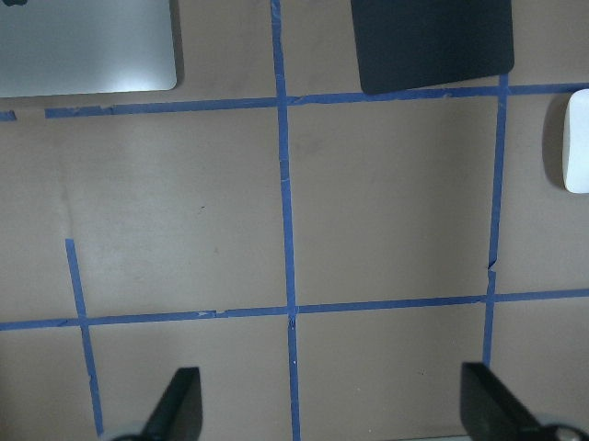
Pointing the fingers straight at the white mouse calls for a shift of 0.284 m to the right and 0.110 m up.
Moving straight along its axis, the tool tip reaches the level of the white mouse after 0.309 m.
